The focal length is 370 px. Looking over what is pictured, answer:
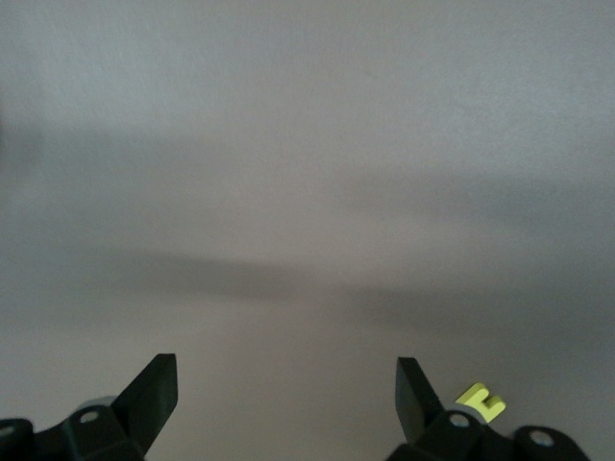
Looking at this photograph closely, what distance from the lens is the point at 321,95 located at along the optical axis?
9.62 inches

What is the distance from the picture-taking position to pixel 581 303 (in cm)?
28.5

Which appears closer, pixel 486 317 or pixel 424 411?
pixel 424 411

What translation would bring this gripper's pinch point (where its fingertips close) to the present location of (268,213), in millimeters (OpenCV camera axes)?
(-20, -77, 101)

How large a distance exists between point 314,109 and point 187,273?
150mm

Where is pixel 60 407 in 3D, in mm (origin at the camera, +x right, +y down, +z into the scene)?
(-211, 146, 310)

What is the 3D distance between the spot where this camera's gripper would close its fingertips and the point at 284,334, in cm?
12.9

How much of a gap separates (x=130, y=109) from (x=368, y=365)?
258 millimetres

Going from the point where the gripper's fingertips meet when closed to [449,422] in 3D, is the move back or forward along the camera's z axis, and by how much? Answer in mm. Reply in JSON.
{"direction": "back", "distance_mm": 61}

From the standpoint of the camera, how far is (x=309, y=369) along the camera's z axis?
0.301 metres

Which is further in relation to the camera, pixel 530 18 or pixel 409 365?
pixel 530 18

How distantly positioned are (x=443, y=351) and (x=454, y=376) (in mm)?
25

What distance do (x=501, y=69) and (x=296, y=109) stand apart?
13.5cm

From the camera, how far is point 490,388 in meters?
0.306

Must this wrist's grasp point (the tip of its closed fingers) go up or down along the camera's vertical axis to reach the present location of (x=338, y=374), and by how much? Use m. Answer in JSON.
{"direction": "down", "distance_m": 0.051}

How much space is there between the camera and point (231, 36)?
0.235 m

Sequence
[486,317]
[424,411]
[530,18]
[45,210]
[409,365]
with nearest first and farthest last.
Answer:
[424,411]
[409,365]
[530,18]
[45,210]
[486,317]

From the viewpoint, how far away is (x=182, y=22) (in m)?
0.232

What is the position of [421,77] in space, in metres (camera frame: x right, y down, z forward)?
(0.072, -0.102, 0.241)

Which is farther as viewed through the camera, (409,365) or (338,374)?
(338,374)

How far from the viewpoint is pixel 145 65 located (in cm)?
23.9

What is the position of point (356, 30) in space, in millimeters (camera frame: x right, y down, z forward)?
(29, -129, 234)

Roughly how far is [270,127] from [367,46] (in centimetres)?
8.0

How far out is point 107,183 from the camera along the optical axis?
0.259 m

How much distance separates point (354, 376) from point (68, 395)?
0.779ft

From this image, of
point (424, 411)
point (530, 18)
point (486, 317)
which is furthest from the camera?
point (486, 317)

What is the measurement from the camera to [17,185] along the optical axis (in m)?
0.259
